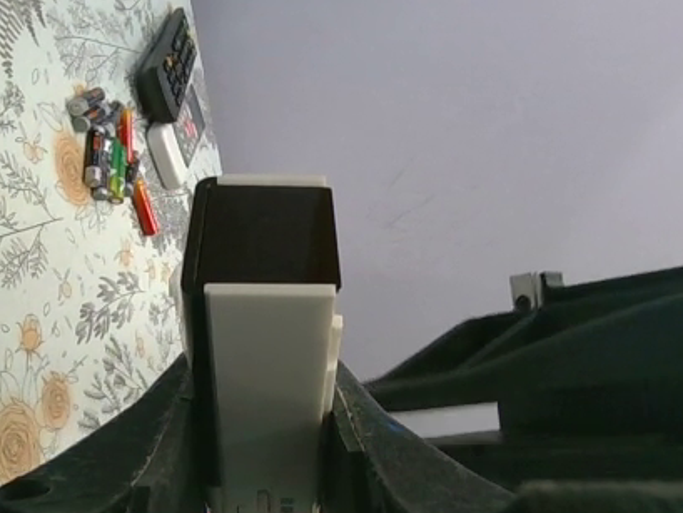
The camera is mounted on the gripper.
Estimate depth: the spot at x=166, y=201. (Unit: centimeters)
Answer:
About 54.3 cm.
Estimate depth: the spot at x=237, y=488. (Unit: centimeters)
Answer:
About 12.2 cm.
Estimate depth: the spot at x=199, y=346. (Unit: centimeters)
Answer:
About 9.6 cm.
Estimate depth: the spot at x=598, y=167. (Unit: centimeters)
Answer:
About 76.6 cm.
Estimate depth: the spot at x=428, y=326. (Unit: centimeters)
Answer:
About 80.0 cm.
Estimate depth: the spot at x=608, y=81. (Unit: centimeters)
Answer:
About 75.4 cm.
